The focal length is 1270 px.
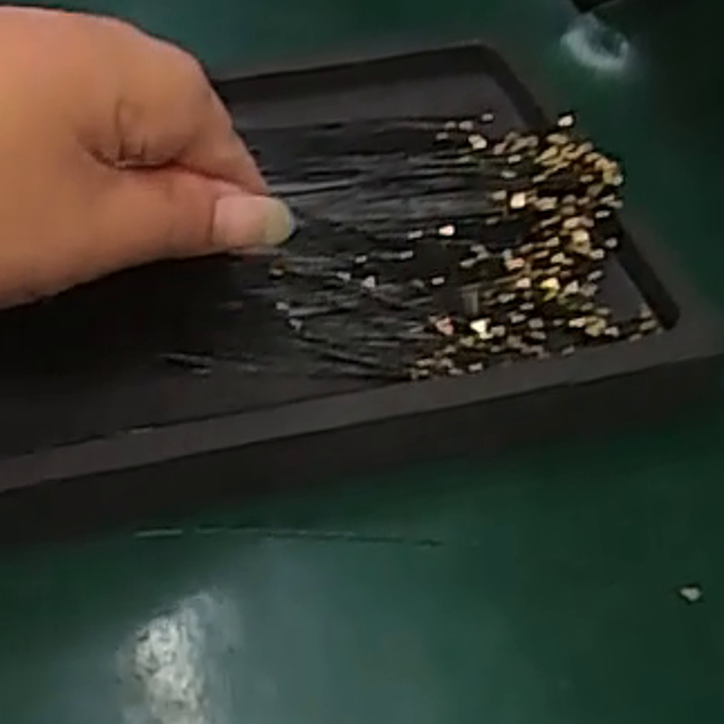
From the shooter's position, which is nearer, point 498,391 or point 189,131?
point 189,131

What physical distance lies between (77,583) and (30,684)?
0.085 feet

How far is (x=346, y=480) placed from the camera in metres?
0.305

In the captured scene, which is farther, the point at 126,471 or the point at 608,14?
the point at 608,14

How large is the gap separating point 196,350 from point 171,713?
91mm

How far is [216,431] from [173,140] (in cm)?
7.2

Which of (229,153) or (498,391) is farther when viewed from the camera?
(498,391)

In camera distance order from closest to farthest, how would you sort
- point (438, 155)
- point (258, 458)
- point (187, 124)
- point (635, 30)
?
point (187, 124) → point (258, 458) → point (438, 155) → point (635, 30)

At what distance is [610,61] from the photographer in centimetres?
42.5

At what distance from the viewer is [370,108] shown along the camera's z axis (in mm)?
392

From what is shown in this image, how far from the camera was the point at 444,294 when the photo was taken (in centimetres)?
33.2

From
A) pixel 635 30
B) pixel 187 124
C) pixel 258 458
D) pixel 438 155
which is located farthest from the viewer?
pixel 635 30

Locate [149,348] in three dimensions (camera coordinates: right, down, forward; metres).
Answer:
(-0.054, -0.003, 0.317)

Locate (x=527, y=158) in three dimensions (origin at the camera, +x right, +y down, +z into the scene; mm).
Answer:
(46, -57, 361)

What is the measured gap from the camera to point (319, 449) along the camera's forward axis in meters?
0.301

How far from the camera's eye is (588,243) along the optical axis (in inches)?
13.57

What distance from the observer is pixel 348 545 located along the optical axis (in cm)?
30.0

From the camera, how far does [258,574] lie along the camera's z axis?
292 mm

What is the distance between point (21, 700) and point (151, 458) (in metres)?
0.061

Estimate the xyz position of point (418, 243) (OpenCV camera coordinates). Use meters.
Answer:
(0.015, -0.032, 0.341)

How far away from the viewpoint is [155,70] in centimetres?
26.2

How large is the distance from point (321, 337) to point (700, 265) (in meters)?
0.114

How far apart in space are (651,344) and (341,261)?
0.080m
